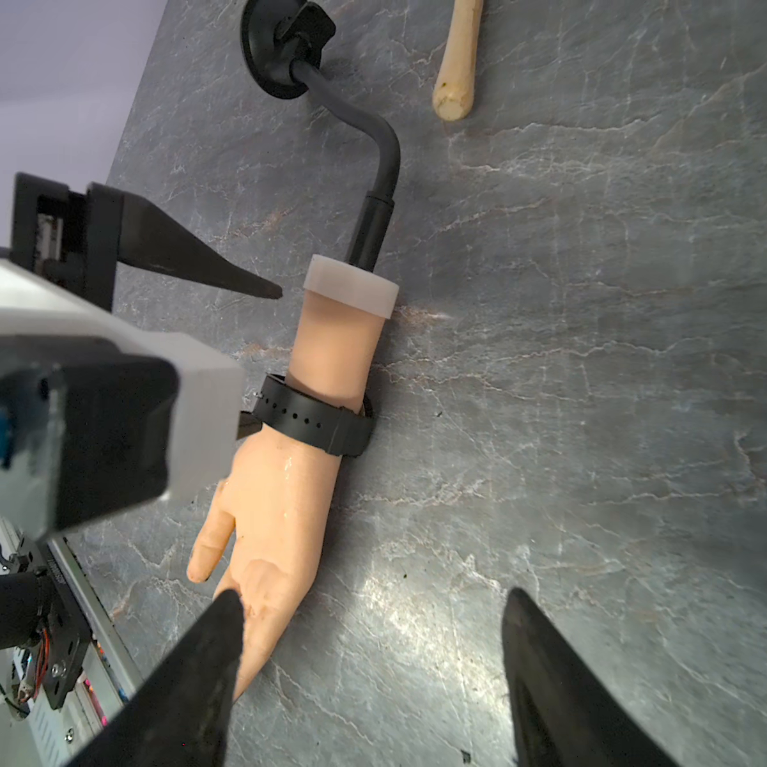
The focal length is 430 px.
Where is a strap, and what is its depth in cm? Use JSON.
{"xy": [319, 424], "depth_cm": 21.1}
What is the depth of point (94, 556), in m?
0.395
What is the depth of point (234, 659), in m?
0.092
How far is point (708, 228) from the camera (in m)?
0.166
